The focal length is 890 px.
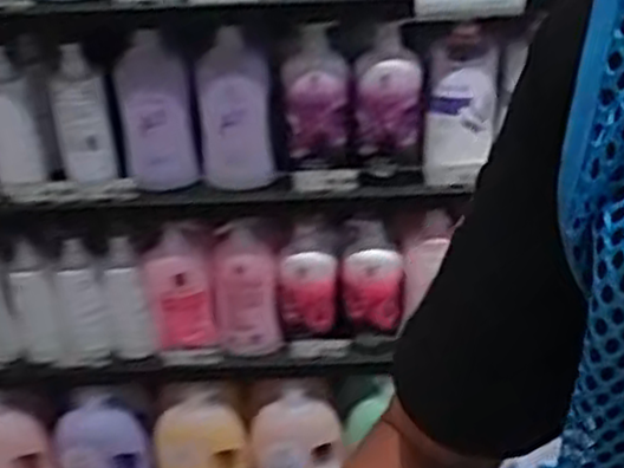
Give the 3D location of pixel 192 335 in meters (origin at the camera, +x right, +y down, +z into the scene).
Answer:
(-0.204, 0.172, 1.509)

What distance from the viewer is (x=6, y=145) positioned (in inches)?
55.07

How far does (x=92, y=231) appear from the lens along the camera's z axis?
1409mm

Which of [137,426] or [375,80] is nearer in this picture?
[375,80]

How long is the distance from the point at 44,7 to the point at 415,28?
1.665 feet

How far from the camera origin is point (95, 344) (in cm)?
153.3

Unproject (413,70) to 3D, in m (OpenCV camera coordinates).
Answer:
(0.143, -0.231, 1.260)

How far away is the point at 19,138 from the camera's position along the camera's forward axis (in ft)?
4.614

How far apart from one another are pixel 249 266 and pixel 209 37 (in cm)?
39.7

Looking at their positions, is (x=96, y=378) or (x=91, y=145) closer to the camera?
(x=91, y=145)

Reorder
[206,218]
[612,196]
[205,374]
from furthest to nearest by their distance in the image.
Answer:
[205,374] > [206,218] > [612,196]

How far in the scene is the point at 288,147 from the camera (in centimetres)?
131.3

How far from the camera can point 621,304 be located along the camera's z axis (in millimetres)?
262

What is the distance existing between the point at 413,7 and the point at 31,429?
102.3 centimetres

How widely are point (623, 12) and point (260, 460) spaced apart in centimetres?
147.1

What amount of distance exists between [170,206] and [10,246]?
0.964 ft

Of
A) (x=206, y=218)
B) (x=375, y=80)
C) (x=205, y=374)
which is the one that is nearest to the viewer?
(x=375, y=80)

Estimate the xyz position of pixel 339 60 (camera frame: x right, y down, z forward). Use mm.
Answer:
(39, -243, 1250)

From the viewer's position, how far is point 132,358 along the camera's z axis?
153.9 centimetres

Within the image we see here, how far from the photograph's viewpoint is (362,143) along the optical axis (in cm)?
130.5

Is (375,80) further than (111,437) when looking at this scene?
No

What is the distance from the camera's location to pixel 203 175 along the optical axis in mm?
1359

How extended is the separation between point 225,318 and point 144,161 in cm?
31.9
